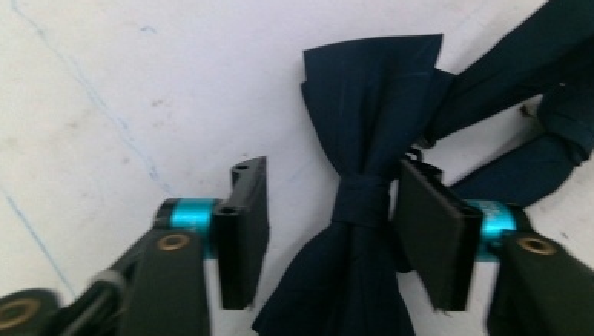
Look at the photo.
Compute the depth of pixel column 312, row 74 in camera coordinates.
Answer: Pixel column 312, row 74 appears at a camera distance of 10.9 centimeters.
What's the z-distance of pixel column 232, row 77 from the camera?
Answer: Pixel column 232, row 77 lies at roughly 13.8 centimeters from the camera.
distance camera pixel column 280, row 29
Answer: Pixel column 280, row 29 has a depth from the camera of 13.9 centimeters.
